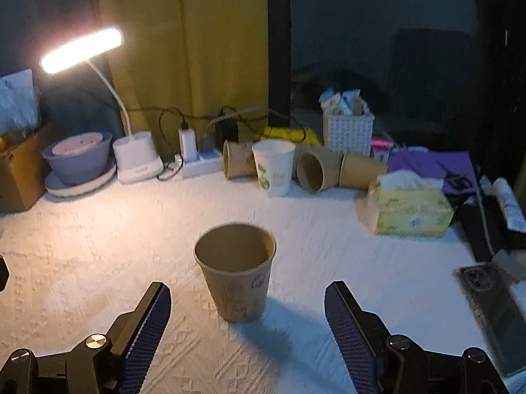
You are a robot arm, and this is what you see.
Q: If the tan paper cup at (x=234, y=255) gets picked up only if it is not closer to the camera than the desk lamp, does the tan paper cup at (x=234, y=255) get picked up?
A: No
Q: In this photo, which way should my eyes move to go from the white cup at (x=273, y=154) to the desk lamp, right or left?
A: Left
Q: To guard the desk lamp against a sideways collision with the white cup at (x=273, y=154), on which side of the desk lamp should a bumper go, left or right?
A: Right
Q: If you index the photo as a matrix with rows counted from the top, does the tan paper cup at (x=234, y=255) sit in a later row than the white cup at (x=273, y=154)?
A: Yes
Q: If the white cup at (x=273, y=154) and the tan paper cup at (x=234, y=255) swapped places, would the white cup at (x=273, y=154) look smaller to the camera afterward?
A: No
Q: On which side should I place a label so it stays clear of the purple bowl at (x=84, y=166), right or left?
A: Right
